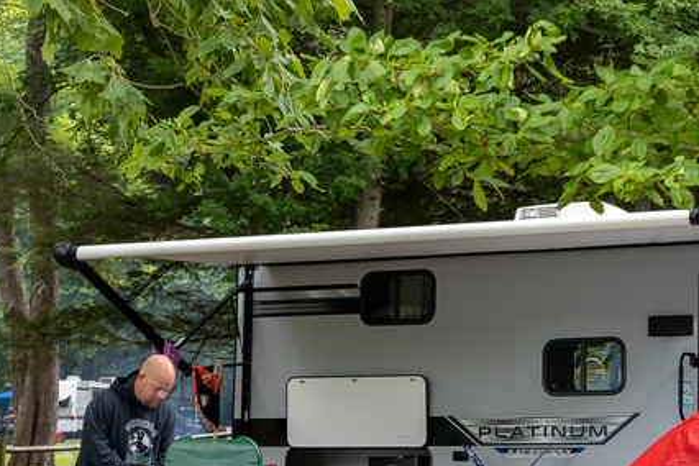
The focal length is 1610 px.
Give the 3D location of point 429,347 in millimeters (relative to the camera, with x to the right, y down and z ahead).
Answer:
(549, 786, 11078)

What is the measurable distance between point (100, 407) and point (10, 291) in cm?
1094

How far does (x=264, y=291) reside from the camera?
11.8 m

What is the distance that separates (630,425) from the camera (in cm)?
1019

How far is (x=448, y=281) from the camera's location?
11063 mm

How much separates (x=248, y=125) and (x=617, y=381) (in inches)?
146

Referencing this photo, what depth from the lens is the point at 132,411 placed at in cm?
826

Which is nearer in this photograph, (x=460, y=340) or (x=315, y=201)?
(x=460, y=340)

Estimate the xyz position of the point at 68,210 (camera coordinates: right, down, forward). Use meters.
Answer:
(-2.44, -0.19, 14.13)

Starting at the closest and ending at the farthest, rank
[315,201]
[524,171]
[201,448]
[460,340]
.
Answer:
[524,171]
[201,448]
[460,340]
[315,201]

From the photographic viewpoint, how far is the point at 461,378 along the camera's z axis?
1092cm

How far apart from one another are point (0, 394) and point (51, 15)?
4354cm

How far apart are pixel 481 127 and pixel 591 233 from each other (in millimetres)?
3513

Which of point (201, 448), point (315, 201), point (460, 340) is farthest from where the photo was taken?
point (315, 201)

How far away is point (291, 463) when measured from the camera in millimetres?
11536

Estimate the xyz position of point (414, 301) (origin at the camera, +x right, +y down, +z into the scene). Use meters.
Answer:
(0.45, 0.48, 11.24)

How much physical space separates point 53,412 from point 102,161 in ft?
18.3

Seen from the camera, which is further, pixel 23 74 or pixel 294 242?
pixel 23 74

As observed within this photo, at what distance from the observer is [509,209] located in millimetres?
14465

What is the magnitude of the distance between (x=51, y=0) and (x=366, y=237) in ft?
10.3

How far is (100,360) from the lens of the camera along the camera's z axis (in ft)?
203

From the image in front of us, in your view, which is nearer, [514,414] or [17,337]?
[514,414]

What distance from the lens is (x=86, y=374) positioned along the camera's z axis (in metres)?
64.2
